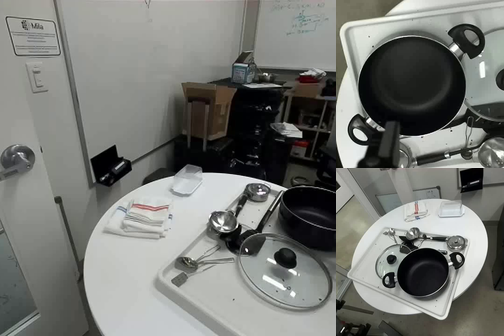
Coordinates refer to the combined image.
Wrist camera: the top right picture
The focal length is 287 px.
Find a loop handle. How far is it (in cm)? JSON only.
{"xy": [466, 45], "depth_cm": 59.9}
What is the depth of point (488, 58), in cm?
73.6
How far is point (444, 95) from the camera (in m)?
0.765
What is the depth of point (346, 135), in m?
0.821
